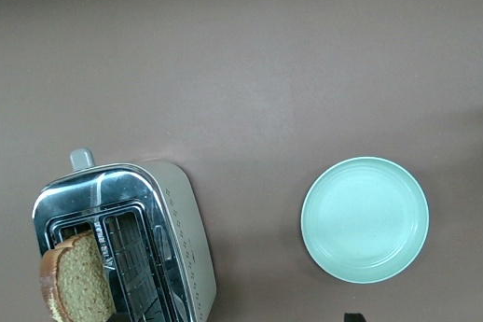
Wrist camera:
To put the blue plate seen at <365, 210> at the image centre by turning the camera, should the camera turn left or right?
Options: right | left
right
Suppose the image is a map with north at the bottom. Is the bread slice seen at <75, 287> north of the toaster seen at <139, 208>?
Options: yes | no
yes
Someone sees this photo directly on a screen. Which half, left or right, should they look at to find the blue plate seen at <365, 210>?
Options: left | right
right
